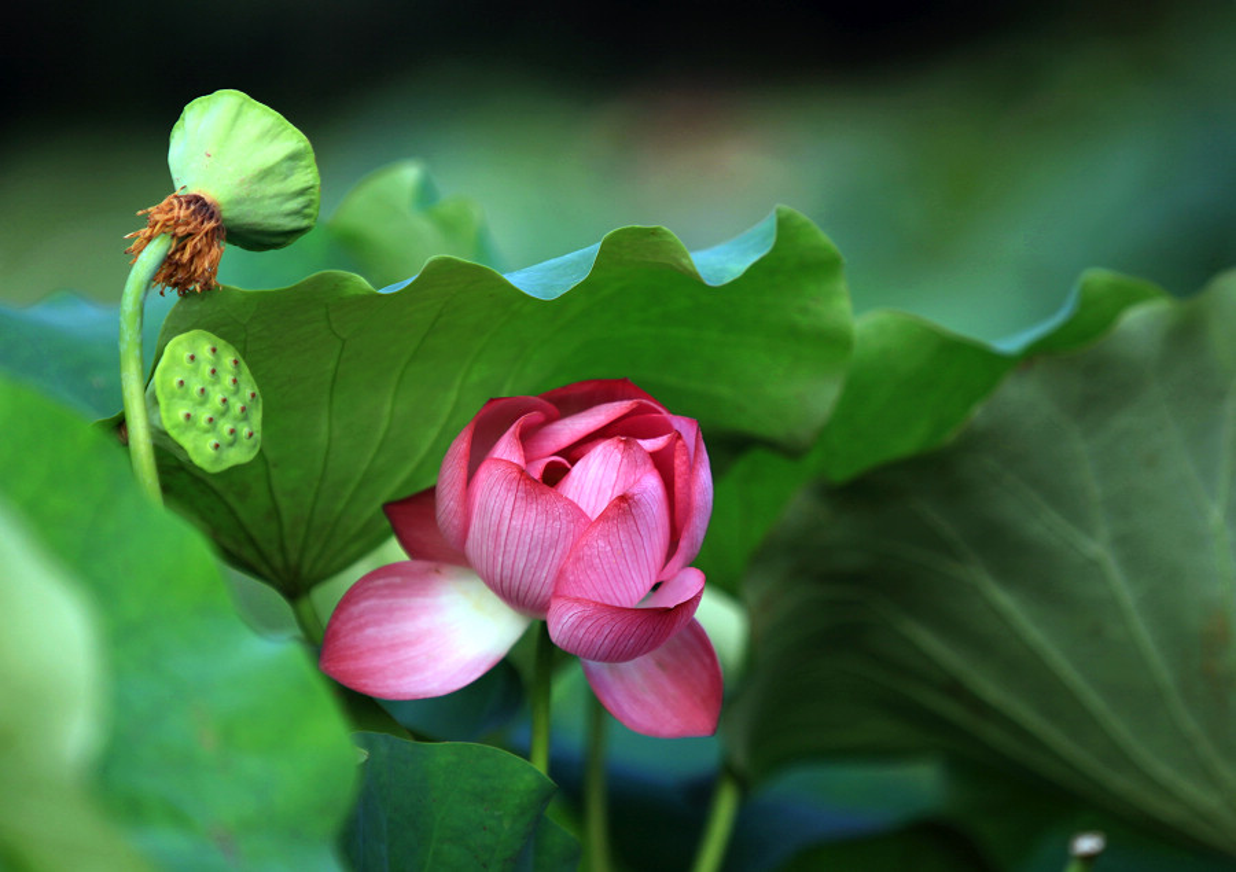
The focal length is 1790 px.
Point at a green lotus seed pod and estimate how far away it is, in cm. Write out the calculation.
Position in the image: (246, 168)
Edges: (188, 105), (304, 232)
Size in pixels = √((304 - 188)² + (232 - 105)²) = 172 px
Actual size ≈ 7.3 cm
Depth = focal length × actual size / size in pixels = 1790 × 7.3 / 172 = 76.0 cm
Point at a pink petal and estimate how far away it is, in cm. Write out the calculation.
Position in the image: (416, 632)
Edges: (323, 646), (526, 618)
Size in pixels = √((526 - 323)² + (646 - 618)²) = 205 px
Actual size ≈ 8.9 cm
Depth = focal length × actual size / size in pixels = 1790 × 8.9 / 205 = 77.7 cm
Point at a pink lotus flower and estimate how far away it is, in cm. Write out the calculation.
Position in the image: (552, 559)
Edges: (327, 633), (712, 504)
Size in pixels = √((712 - 327)² + (633 - 504)²) = 406 px
Actual size ≈ 17.4 cm
Depth = focal length × actual size / size in pixels = 1790 × 17.4 / 406 = 76.7 cm
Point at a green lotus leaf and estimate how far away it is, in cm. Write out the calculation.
Position in the image: (489, 346)
Edges: (159, 456), (841, 286)
Size in pixels = √((841 - 159)² + (456 - 286)²) = 703 px
Actual size ≈ 34.5 cm
Depth = focal length × actual size / size in pixels = 1790 × 34.5 / 703 = 87.8 cm
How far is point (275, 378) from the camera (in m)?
0.823
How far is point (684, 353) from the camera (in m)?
0.931
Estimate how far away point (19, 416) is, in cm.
64.8
